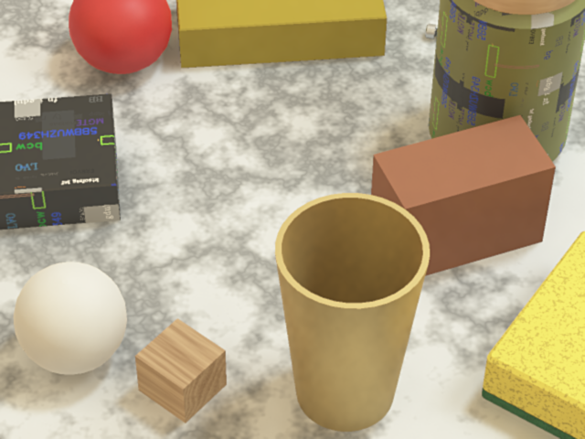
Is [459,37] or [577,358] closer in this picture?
[577,358]

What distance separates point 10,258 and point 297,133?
0.185 metres

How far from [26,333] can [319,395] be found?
0.147 m

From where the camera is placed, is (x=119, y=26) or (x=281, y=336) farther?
(x=119, y=26)

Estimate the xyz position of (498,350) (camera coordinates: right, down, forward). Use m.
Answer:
(0.102, 0.065, 0.805)

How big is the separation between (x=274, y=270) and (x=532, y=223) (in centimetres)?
14.2

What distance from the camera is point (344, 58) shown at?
100.0 centimetres

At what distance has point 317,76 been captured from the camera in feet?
3.249

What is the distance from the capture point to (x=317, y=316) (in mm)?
737

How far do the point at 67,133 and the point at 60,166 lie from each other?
1.02 inches

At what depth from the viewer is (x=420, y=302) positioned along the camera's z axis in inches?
34.23

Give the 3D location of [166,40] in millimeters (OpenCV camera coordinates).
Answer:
(-75, -107, 973)

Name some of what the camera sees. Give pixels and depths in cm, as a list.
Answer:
- ball [69,317]: 79.6 cm
- block [471,190]: 84.4 cm

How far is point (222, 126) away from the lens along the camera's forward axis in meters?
0.960

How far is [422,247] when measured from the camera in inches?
29.53

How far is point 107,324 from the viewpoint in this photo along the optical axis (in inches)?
31.69

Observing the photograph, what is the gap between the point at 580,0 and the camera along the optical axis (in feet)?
2.806
